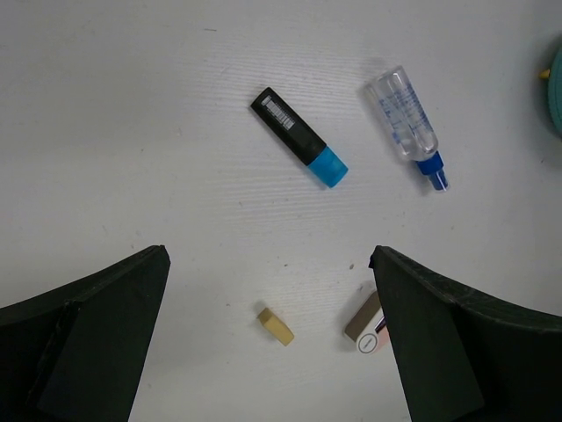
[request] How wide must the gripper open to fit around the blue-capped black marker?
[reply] Roughly 26 millimeters.
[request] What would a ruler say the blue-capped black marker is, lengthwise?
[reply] Roughly 105 millimeters.
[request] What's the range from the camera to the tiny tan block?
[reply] Roughly 312 millimeters.
